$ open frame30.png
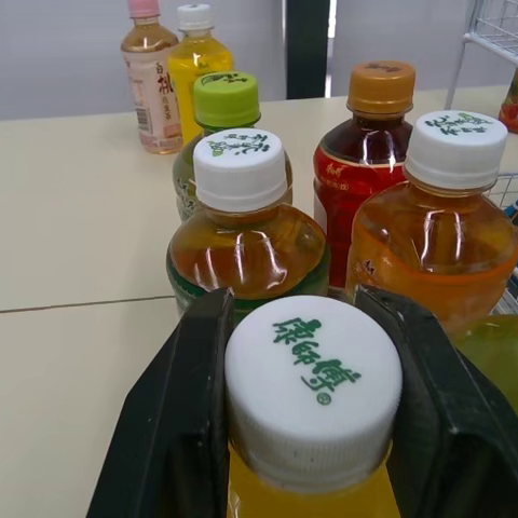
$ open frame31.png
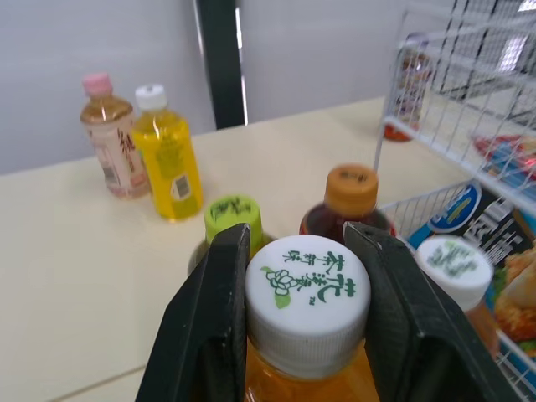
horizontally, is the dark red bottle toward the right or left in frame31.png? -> Right.
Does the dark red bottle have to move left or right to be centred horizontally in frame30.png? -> Left.
